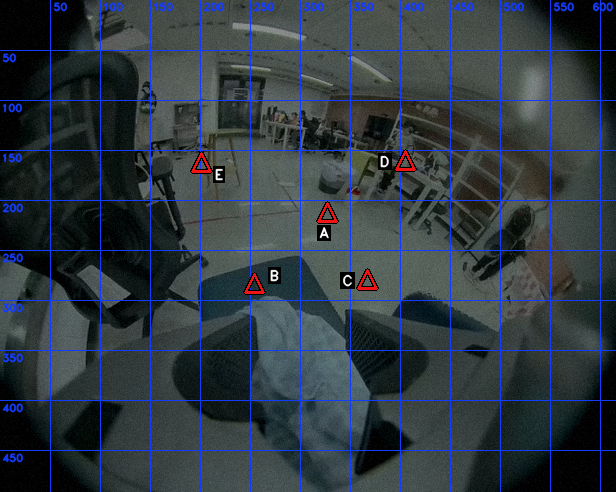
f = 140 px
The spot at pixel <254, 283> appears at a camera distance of 0.44 meters.
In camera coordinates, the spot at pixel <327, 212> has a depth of 1.73 meters.
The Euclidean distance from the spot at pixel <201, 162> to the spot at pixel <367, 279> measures 3.37 meters.
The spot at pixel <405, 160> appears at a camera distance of 1.49 meters.
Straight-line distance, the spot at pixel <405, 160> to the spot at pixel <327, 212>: 1.21 meters.
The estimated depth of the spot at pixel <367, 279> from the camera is 1.12 meters.
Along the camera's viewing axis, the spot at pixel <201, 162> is 2.25 meters out.
